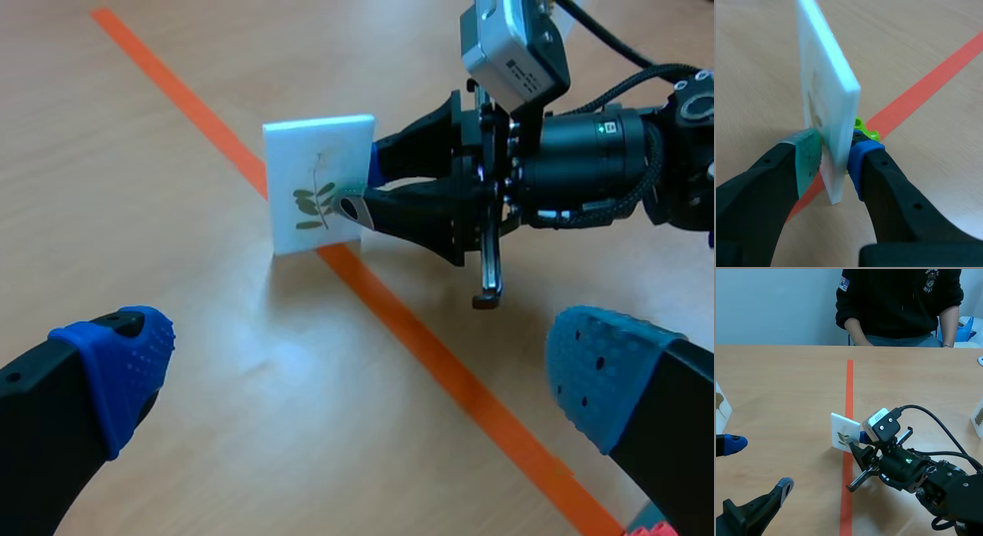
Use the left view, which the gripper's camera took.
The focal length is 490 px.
Prompt: Can I get the width of the card at pixel (317, 186), in millimeters? No need to be exact. Tell me briefly.
Response: The width of the card at pixel (317, 186) is 57 mm.

Prompt: How far into the scene is the card at pixel (317, 186), counting from the camera, in millimeters? No need to be exact. Tell me briefly.
Response: The card at pixel (317, 186) lies at roughly 279 mm from the camera.

